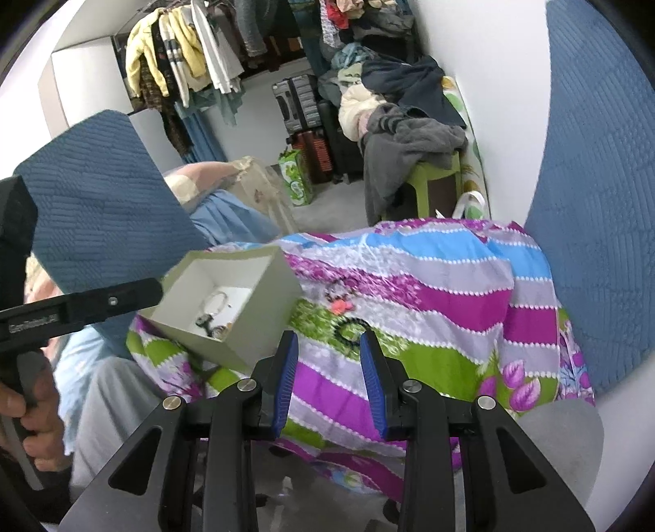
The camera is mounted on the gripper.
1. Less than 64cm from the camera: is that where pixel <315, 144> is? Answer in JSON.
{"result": false}
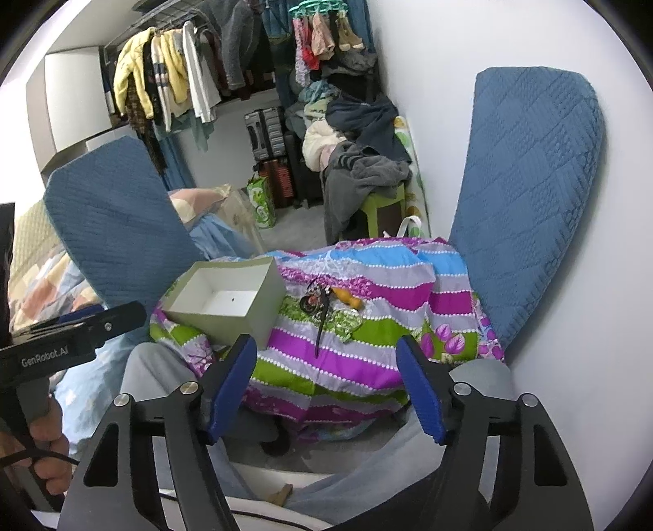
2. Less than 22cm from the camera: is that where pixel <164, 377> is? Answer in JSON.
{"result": false}
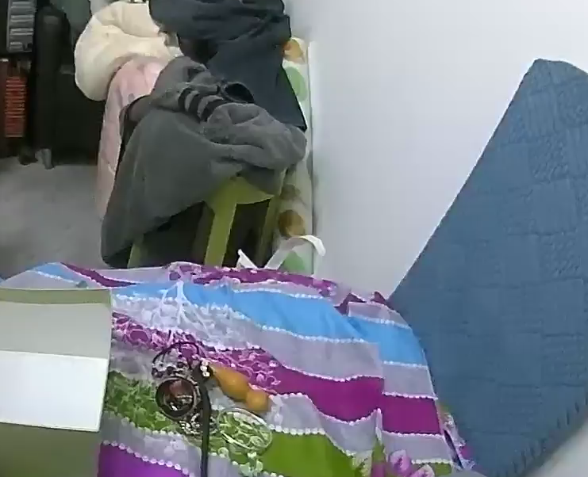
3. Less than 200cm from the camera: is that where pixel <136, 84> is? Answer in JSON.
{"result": true}
